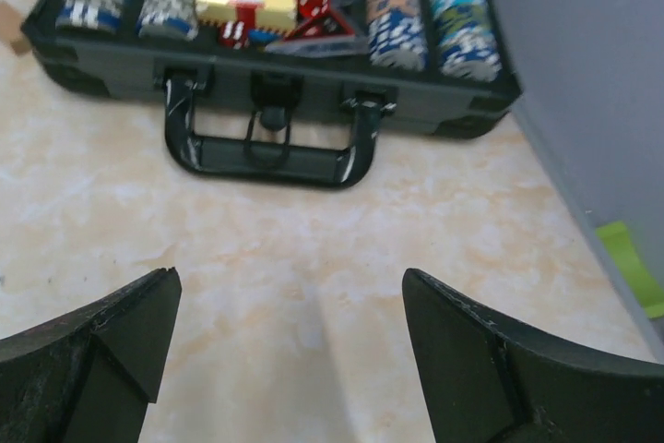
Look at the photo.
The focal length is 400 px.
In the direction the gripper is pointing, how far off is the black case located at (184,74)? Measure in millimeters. Approx. 156 millimeters.
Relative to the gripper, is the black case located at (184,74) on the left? Yes.
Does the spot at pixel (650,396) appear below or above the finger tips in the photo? Below.
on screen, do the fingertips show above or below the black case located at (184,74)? Below.
